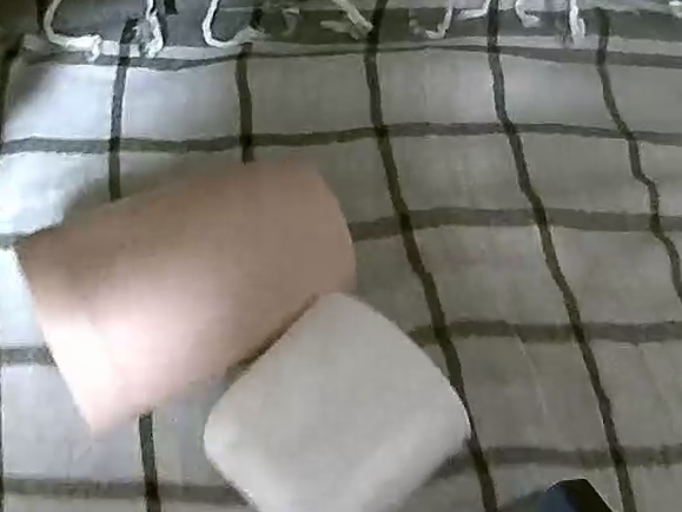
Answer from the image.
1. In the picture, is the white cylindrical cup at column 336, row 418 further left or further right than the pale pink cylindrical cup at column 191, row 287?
right
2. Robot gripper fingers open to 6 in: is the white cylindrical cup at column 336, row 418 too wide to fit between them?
no
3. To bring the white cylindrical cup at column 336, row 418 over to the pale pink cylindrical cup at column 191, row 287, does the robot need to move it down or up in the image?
up
